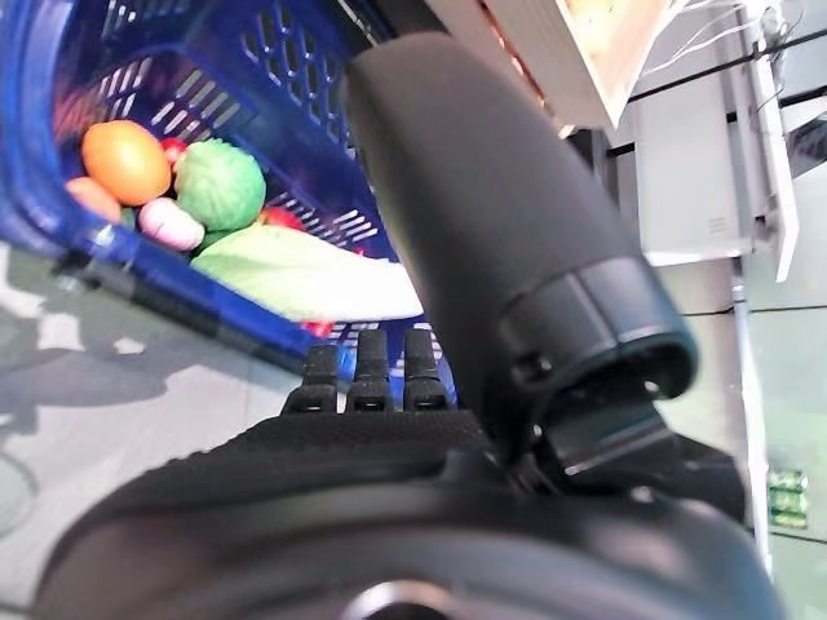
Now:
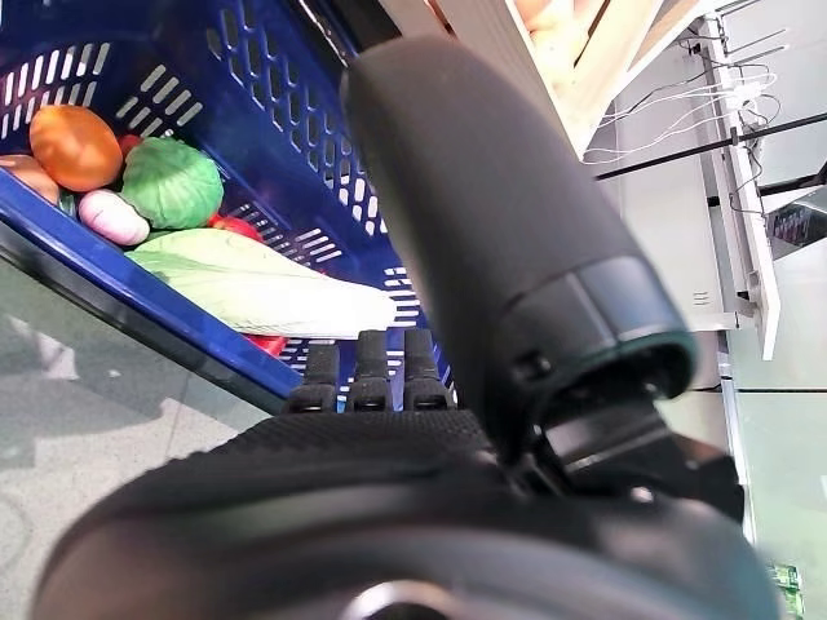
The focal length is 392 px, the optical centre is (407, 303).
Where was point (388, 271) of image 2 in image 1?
hidden
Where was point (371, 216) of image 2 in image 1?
hidden
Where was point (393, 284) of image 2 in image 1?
hidden
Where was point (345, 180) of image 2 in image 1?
hidden
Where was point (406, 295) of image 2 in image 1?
hidden
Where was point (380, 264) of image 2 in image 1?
hidden
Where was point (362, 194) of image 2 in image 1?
hidden
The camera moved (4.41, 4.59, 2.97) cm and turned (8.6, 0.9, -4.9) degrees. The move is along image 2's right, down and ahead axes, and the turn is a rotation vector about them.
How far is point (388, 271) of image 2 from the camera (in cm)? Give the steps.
Match in image 1: hidden, so can't triangulate
Depth: about 50.5 cm
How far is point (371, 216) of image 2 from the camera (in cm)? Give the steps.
Match in image 1: hidden, so can't triangulate
Depth: about 47.0 cm
